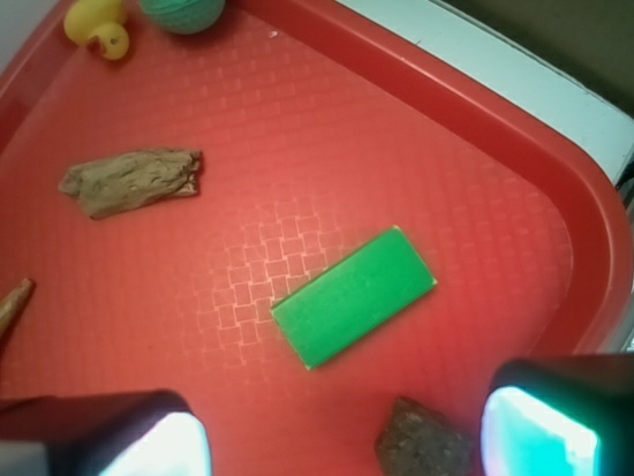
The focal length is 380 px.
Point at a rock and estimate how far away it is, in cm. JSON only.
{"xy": [425, 450], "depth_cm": 12.7}
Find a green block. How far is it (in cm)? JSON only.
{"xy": [354, 296], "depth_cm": 14.7}
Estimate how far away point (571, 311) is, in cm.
14.9
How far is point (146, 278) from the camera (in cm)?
16.3
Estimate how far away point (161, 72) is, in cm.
17.3
